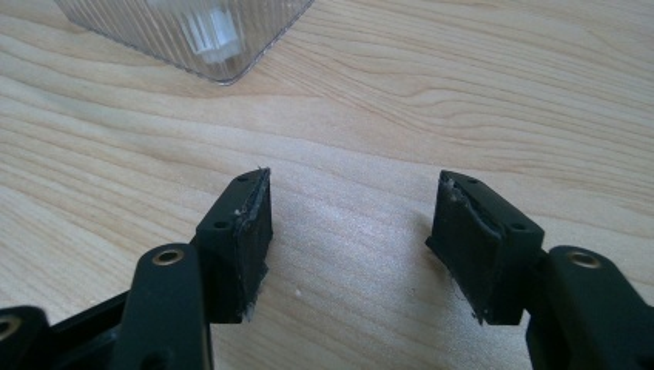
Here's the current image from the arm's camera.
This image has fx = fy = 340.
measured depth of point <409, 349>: 92 millimeters
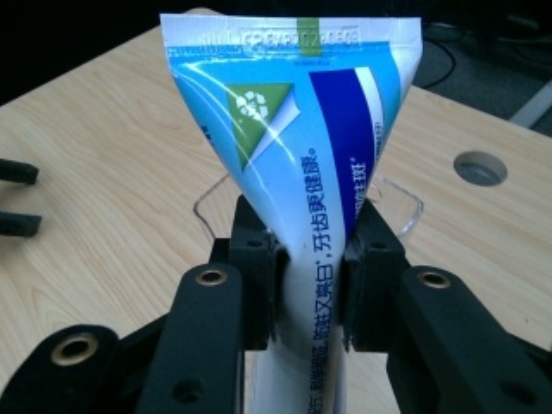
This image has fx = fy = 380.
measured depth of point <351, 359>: 271 millimeters
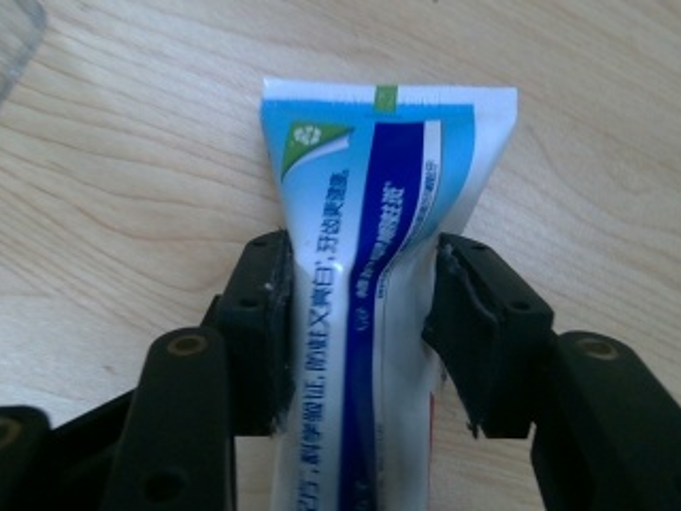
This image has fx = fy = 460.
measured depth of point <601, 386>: 61 millimeters
